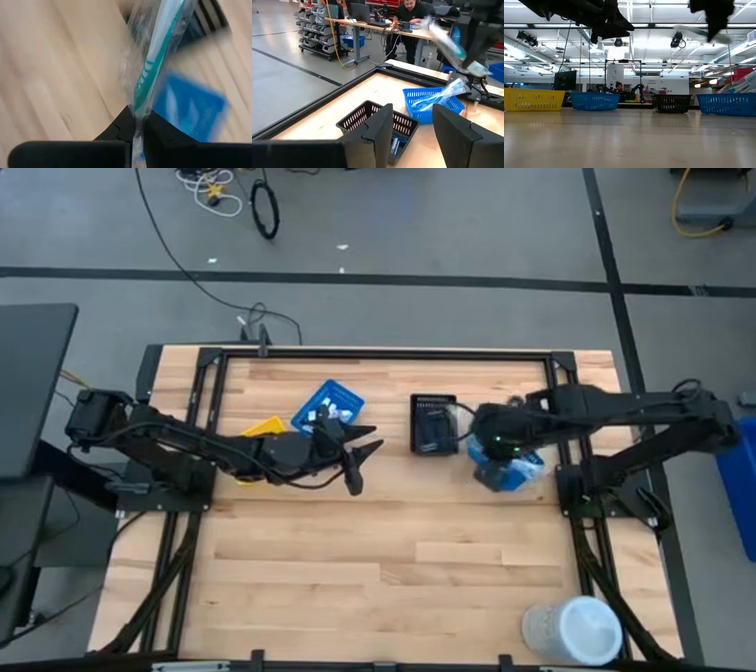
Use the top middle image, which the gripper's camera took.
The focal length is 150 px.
Q1. The gripper needs to line up with the black lattice basket at pixel (402, 125); what side-to-side move does that take? Use a full sentence.
A1. Seen from the wrist camera, the black lattice basket at pixel (402, 125) is offset from the fingertips by 0.4 centimeters to the left.

Q2. How far forward is the black lattice basket at pixel (402, 125), measured from the fingertips along where the gripper points? Use a full sentence.
A2. The forward distance from the fingertips along the gripper's axis to the black lattice basket at pixel (402, 125) is 22.1 centimeters.

